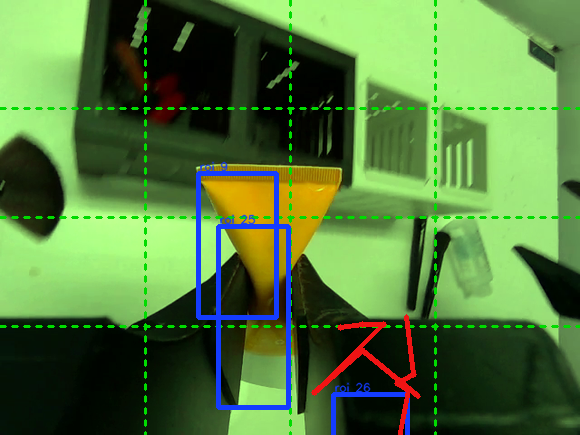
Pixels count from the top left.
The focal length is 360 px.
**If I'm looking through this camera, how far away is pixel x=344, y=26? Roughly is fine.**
Somewhere near 449 mm.

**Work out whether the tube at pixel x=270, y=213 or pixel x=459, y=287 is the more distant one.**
Pixel x=459, y=287, by depth.

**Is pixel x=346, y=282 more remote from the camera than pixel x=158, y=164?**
Yep.

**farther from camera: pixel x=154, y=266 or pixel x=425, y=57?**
That would be pixel x=425, y=57.

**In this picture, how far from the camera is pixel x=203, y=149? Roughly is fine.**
Approximately 218 mm.

